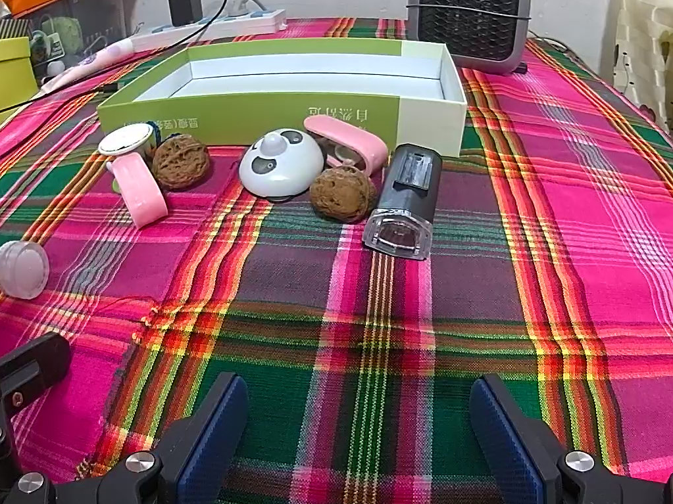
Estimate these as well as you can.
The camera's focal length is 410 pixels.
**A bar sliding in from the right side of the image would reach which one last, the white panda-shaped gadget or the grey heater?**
the white panda-shaped gadget

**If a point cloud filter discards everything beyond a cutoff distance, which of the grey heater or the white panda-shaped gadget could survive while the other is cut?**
the white panda-shaped gadget

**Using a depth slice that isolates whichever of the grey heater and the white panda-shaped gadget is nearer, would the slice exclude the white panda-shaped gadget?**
no

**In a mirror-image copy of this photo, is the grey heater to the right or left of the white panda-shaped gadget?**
left

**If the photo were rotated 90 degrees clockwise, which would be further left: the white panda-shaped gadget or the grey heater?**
the white panda-shaped gadget

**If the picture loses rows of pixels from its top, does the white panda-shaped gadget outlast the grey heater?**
yes

